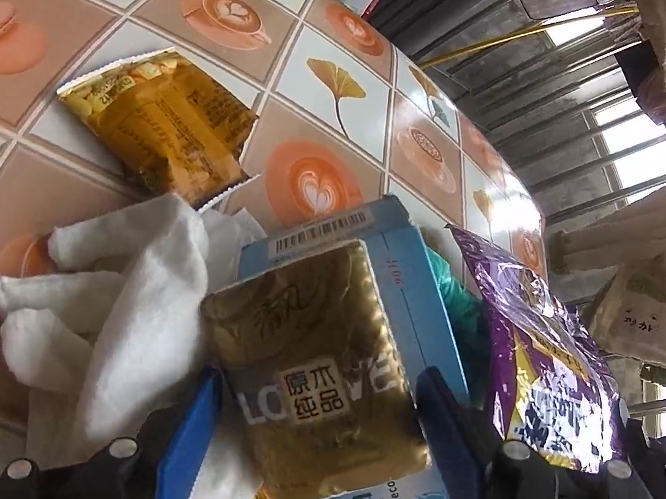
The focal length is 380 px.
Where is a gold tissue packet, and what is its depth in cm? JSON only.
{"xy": [302, 338], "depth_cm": 10.7}
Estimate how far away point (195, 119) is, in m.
0.148
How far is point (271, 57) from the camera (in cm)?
20.8
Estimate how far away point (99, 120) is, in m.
0.125
